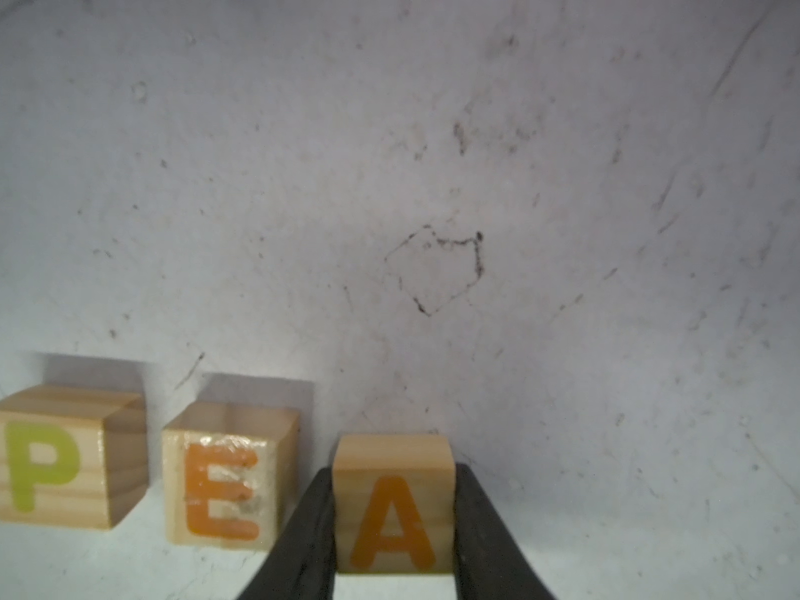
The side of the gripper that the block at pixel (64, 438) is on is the left.
